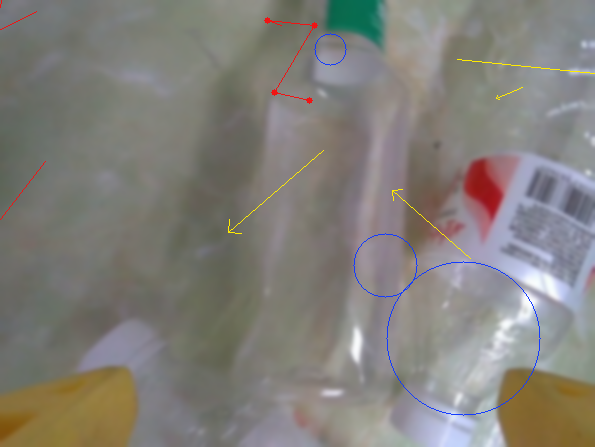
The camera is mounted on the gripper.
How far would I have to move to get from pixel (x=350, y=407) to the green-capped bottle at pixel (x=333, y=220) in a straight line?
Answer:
92 mm
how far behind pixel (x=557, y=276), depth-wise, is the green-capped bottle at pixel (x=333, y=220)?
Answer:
65 mm
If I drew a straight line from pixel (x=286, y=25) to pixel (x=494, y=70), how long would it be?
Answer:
117 mm
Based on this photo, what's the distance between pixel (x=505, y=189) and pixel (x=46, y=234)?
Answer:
211 mm
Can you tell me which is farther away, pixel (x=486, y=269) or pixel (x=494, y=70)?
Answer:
pixel (x=494, y=70)
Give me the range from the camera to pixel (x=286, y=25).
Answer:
231 mm
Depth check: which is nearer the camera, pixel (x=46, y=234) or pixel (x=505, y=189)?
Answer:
pixel (x=505, y=189)
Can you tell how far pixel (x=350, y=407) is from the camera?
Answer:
203 mm
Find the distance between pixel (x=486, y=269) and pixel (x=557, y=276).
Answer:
25 mm
